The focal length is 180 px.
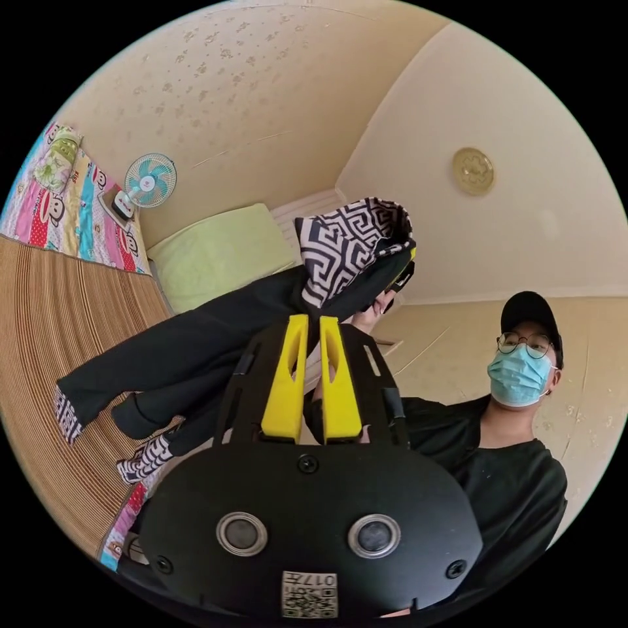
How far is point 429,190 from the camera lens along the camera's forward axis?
1596 millimetres

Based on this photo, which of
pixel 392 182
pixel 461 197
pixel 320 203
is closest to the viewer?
pixel 461 197

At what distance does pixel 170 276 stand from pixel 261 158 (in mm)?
1560

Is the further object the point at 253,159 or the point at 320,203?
the point at 320,203

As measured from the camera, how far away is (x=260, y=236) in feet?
6.68

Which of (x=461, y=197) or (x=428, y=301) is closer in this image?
(x=461, y=197)

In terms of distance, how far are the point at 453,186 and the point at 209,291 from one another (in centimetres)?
289.5

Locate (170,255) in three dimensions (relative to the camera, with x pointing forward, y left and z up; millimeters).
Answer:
(1582, 1627, 722)

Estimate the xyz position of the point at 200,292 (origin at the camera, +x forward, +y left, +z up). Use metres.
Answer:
(1.730, 1.249, 0.298)

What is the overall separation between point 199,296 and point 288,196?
1884 millimetres

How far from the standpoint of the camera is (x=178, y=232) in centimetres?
160.4

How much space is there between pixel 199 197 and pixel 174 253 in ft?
2.17

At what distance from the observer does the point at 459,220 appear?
1.52 meters

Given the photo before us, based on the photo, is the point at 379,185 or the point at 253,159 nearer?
the point at 253,159

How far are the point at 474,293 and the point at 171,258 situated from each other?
11.966ft

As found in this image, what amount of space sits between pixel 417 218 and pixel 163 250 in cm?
311.6

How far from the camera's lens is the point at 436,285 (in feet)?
7.62

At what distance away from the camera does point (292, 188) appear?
221.1 cm

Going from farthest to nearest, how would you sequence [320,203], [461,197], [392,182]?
[320,203] → [392,182] → [461,197]

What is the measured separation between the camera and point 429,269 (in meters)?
2.29

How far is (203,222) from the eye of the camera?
68.14 inches

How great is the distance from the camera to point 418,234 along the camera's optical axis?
6.918ft

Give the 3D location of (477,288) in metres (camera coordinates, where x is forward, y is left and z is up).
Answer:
(1.762, -1.993, 0.404)
